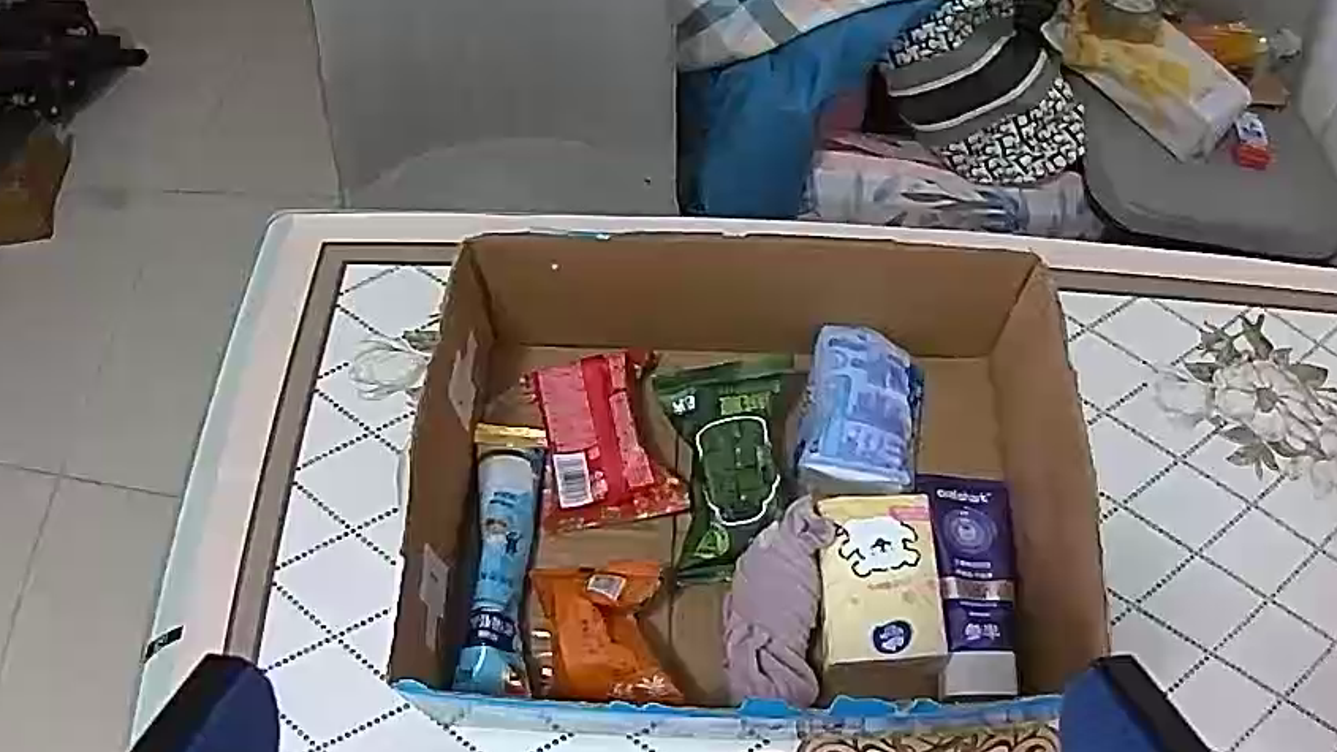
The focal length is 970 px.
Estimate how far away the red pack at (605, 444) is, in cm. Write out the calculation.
True size ≈ 9.7 cm
Edge pixels: (593, 354), (617, 522)
Size in pixels = √((617 − 593)² + (522 − 354)²) = 170 px
Distance = focal length × true size ÷ size in pixels = 970 × 9.7 ÷ 170 = 55.3 cm
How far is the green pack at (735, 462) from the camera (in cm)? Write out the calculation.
True size ≈ 10.4 cm
Edge pixels: (722, 362), (747, 543)
Size in pixels = √((747 − 722)² + (543 − 362)²) = 183 px
Distance = focal length × true size ÷ size in pixels = 970 × 10.4 ÷ 183 = 55.1 cm
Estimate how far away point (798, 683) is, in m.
0.459
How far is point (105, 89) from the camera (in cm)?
179.6
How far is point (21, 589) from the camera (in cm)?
123.8
